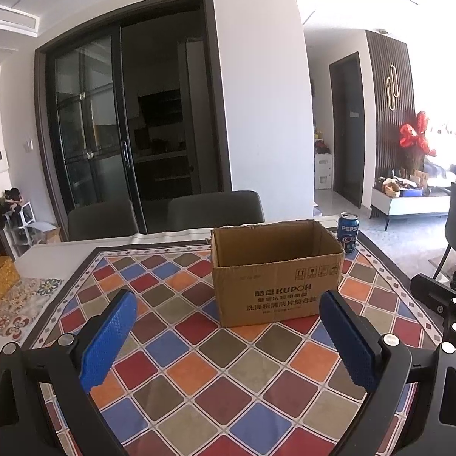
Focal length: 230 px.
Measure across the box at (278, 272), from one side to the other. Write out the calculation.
Actual size ≈ 20.6 cm
Edge pixels: (273, 222), (283, 321)
Size in pixels = √((283 − 273)² + (321 − 222)²) = 100 px
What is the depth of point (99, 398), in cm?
27.0
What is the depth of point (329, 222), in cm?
81.7
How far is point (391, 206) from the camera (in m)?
1.98
